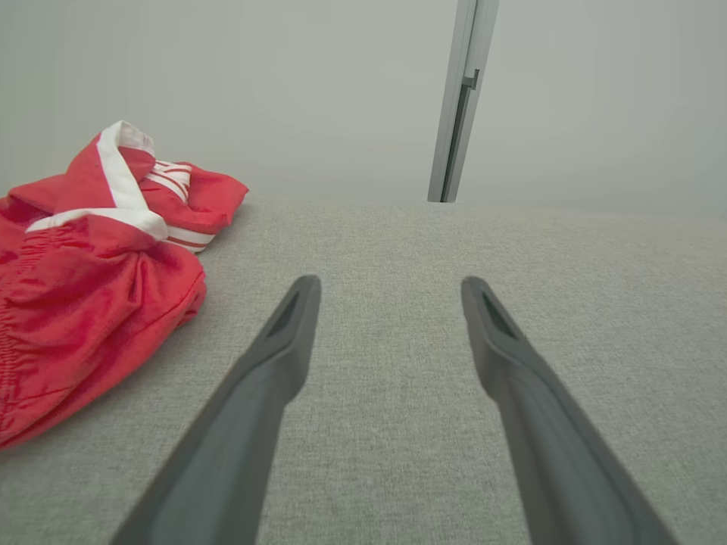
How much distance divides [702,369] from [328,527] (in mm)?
265

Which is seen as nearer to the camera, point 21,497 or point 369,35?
point 21,497

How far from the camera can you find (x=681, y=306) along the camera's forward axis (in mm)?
287

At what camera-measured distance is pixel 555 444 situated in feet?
0.186

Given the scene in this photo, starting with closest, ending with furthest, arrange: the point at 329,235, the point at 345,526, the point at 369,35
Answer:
the point at 345,526 → the point at 329,235 → the point at 369,35

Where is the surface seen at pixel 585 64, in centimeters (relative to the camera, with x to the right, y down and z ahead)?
(40.4, -38.0, 61.5)

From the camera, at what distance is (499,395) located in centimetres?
7.5

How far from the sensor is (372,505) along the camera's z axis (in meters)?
0.174

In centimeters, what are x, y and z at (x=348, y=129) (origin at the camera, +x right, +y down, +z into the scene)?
(-2.6, -26.7, 68.6)

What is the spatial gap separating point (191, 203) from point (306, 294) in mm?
319

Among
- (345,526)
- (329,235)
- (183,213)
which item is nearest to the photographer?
(345,526)

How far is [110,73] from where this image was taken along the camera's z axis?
636 mm

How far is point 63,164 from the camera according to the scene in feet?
2.374

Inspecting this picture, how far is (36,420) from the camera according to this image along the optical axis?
18.1cm

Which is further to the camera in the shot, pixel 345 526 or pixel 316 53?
pixel 316 53

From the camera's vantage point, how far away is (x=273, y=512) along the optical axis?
17.2 centimetres

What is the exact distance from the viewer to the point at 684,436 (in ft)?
0.643

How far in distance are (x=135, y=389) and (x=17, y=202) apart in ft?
0.717

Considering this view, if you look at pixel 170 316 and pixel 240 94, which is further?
pixel 240 94

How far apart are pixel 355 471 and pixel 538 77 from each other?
0.716 metres

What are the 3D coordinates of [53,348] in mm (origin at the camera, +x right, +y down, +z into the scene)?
(-148, 36, 189)

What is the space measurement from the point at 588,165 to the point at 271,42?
650 millimetres

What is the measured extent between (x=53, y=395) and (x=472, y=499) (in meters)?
0.204
